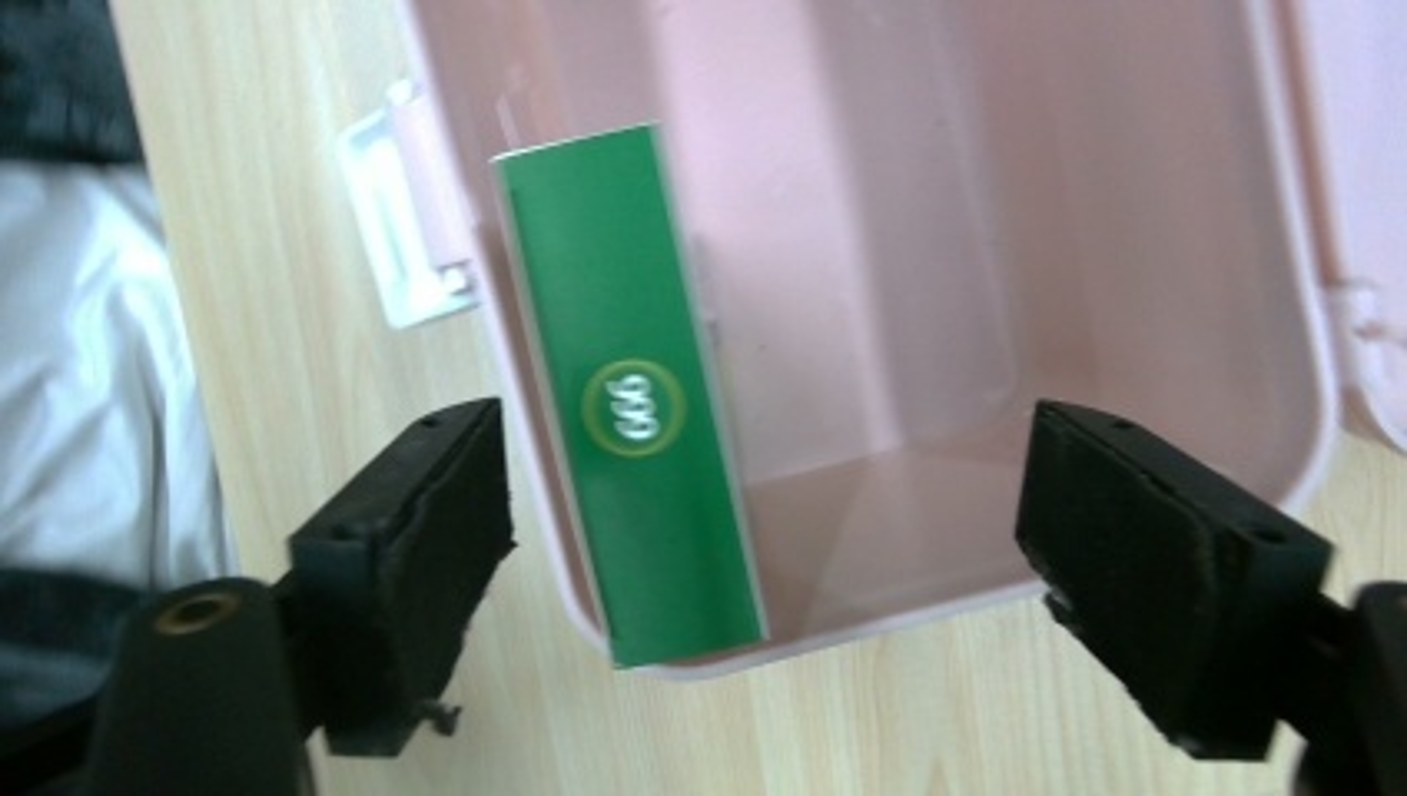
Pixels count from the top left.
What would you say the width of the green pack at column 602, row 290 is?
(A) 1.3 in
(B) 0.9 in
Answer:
B
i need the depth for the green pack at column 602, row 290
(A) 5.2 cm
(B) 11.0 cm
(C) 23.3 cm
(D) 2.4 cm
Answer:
B
